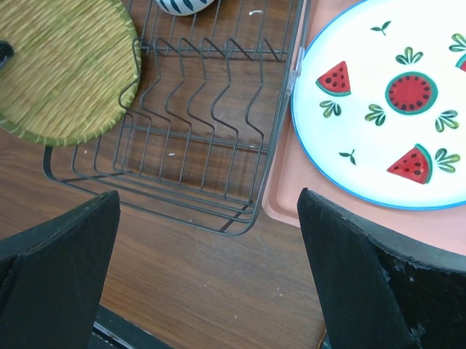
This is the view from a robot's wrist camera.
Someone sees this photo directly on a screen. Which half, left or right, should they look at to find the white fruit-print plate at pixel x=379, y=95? right
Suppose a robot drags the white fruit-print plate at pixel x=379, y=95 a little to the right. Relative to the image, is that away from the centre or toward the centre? away from the centre
